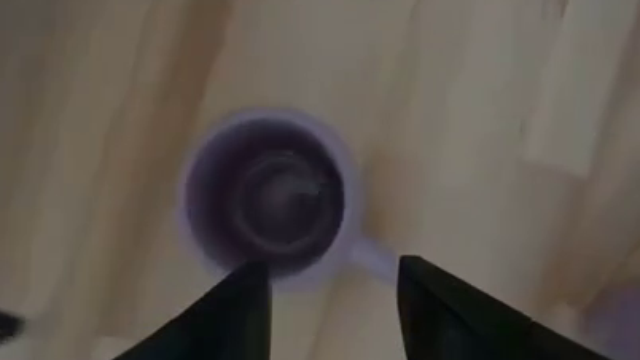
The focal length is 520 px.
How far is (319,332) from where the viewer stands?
12.75 inches

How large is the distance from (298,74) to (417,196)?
0.108 m

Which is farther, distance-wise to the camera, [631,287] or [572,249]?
[572,249]

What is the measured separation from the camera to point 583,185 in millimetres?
327

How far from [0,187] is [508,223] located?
0.329 m

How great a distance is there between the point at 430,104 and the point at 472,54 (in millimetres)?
41

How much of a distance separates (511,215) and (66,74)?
0.301 m

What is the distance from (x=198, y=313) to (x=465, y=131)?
0.917 ft

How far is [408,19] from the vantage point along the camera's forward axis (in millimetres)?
333

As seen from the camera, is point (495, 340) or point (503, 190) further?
point (503, 190)

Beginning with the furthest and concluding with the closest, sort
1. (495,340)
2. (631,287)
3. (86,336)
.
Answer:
1. (86,336)
2. (631,287)
3. (495,340)

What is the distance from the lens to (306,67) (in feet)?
1.087

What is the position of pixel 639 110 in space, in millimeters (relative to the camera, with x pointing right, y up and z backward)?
(198, 43, -329)

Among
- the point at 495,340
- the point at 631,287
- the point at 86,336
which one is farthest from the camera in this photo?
the point at 86,336

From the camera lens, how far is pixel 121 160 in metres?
0.329

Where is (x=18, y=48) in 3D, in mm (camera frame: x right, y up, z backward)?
(-200, 87, -333)

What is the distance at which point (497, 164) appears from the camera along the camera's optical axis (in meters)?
0.328

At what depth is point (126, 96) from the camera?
1.086 ft

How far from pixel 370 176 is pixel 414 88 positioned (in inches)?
2.44

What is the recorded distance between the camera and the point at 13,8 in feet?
1.096

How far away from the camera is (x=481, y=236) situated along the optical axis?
326mm

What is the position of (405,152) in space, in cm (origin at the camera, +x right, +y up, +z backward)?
(5.3, 1.7, -32.9)
